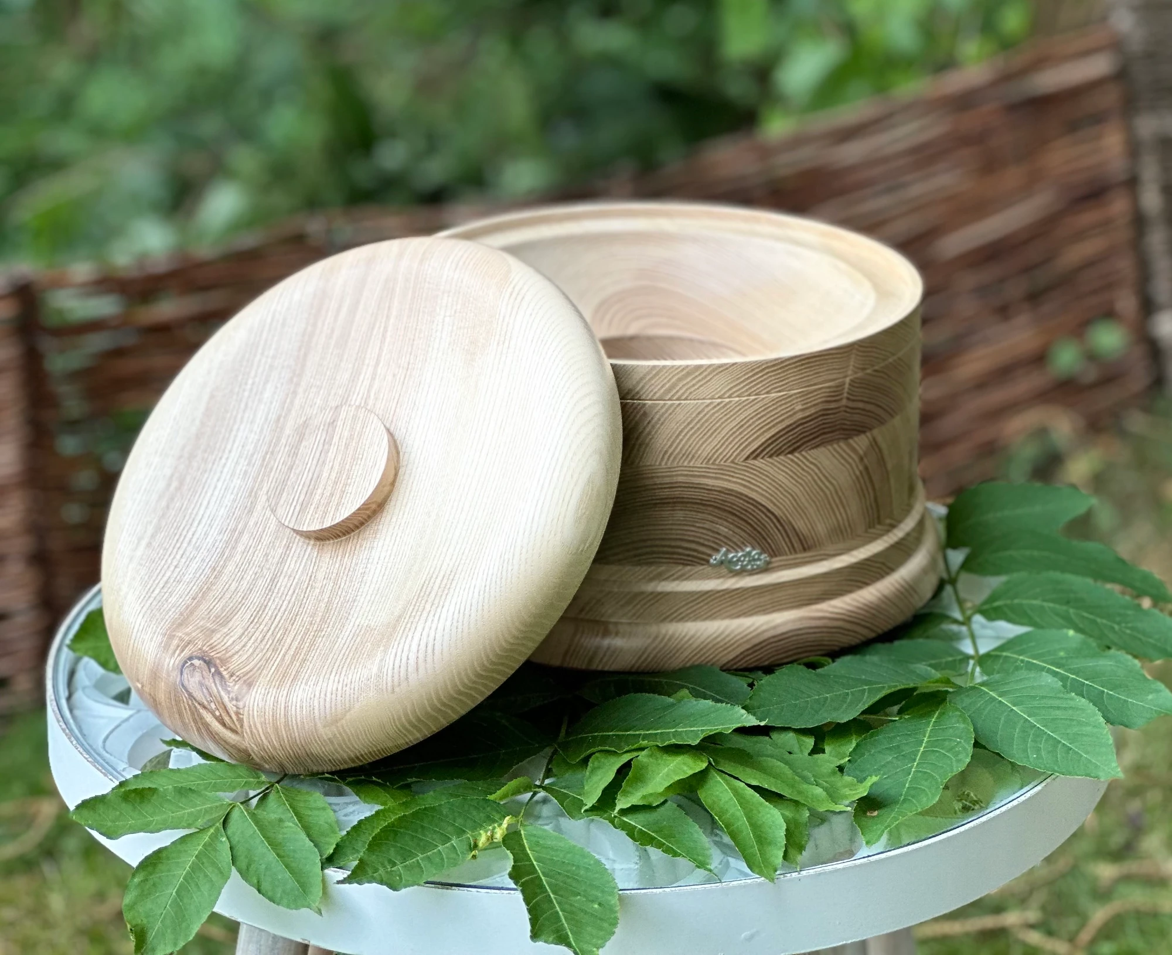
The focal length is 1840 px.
Prompt: Measure the wooden base vessel seen at (x=740, y=431) to the round wooden lid seen at (x=360, y=505), straight line. I need it in meters.
Response: approximately 0.165 meters

Prompt: Measure the rim of wooden container seen at (x=737, y=225) to point (x=774, y=500), straight line. I need it in meters.
Response: approximately 0.234 meters

Prompt: Measure point (x=244, y=726) to point (x=159, y=754), straight line. I need it in meters.
Response: approximately 0.086 meters

Prompt: What's the distance to point (x=244, y=726) from the camera position? I need it in meters.
Response: approximately 0.747 meters

Prompt: Looking at this photo, what's the depth of the wooden base vessel seen at (x=740, y=431)? I need it in meters.
Response: approximately 0.790 meters

Prompt: Ranking the round wooden lid seen at (x=360, y=505) and the rim of wooden container seen at (x=737, y=225) by distance from the camera, which comes out farther?
Response: the rim of wooden container

Prompt: Please tell me the depth of point (x=159, y=754) as seen from the camera. I need it in meters.
Response: approximately 0.814 meters

